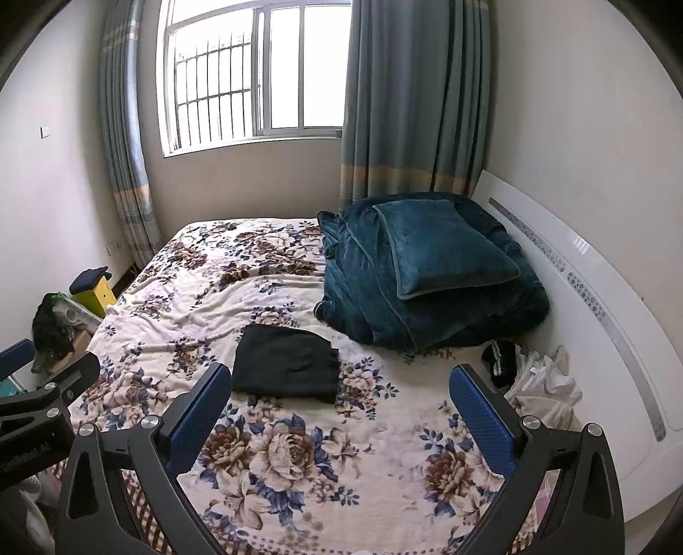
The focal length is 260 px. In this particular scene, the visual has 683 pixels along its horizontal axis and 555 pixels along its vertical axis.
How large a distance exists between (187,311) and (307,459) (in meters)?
0.705

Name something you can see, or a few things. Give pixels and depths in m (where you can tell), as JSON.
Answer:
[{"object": "white headboard", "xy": [598, 308]}, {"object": "pillow", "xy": [431, 269], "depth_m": 0.735}]

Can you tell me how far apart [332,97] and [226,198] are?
1.016 metres

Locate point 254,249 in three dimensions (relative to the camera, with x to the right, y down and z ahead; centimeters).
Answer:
(-42.7, -19.7, 126.3)

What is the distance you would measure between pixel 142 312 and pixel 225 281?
408 millimetres

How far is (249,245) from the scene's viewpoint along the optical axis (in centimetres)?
129.4

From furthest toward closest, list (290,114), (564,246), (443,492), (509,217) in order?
(290,114), (509,217), (564,246), (443,492)

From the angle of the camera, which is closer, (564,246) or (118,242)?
(564,246)

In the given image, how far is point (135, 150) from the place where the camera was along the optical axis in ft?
4.163

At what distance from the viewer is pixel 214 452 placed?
52.8cm

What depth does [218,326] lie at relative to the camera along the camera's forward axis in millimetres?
869

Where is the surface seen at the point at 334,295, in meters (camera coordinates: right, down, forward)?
(-0.019, 0.022, 0.953)

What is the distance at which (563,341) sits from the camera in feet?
2.104

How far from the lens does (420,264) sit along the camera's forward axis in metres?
0.767

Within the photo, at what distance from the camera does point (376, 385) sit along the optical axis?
735 mm

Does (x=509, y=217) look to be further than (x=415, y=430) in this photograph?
Yes

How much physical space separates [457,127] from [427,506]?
1752 millimetres

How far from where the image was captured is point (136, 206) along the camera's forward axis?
60.14 inches
